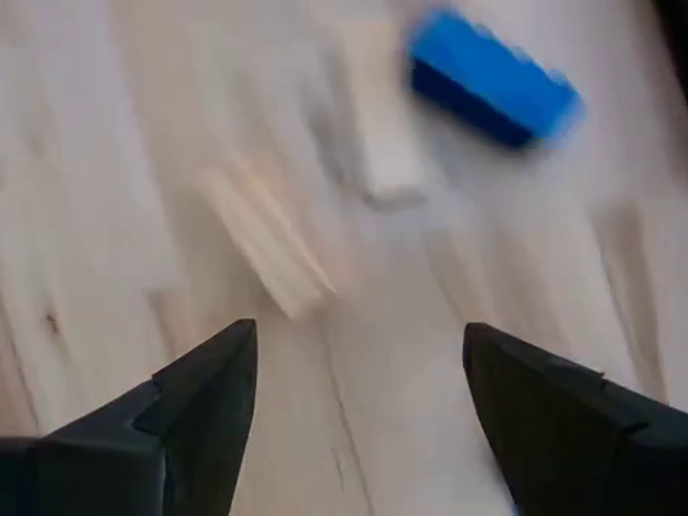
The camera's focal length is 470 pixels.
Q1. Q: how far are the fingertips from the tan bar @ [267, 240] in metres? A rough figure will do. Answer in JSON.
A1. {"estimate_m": 0.11}

